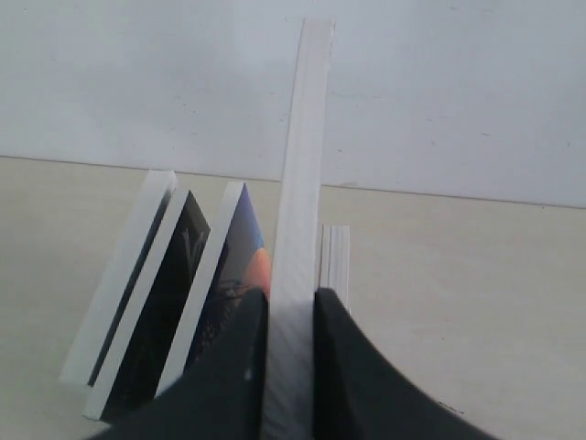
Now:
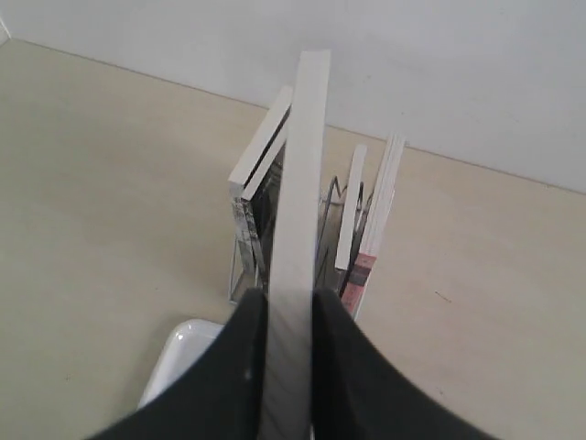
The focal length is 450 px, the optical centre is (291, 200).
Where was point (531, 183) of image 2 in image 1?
[521, 206]
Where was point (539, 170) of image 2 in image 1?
[529, 190]
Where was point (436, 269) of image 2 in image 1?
[432, 363]
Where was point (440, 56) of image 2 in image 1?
[375, 74]
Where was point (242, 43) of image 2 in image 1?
[106, 99]
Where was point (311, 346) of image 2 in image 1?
on the gripper
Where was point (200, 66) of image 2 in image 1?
[65, 135]
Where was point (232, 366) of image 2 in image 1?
on the gripper
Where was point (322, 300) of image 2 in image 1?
on the gripper
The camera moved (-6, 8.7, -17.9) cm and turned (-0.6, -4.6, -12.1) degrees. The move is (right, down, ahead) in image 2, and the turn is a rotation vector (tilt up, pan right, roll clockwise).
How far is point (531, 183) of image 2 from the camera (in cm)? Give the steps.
Match in image 1: (521, 206)
Lens distortion: small
With the camera's turn undone = (521, 206) rotated by (0.6, 4.6, 12.1) degrees = (562, 256)
Disparity in y = 256 - 183 = 73 px
Pixels from centre = 256 - 200 = 56 px
Depth = (focal length * move down - pixels from centre * move ahead) / disparity = (450 * 8.7 - 56 * (-17.9)) / 73 = (3915 - (-1002.4)) / 73 = 4917.4 / 73 = 67.4 cm
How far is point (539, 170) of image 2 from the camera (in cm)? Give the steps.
Match in image 1: (529, 190)
Lens distortion: small
With the camera's turn undone = (529, 190) rotated by (0.6, 4.6, 12.1) degrees = (574, 241)
Disparity in y = 241 - 170 = 71 px
Pixels from centre = 241 - 200 = 41 px
Depth = (focal length * move down - pixels from centre * move ahead) / disparity = (450 * 8.7 - 41 * (-17.9)) / 71 = (3915 - (-733.9)) / 71 = 4648.9 / 71 = 65.5 cm
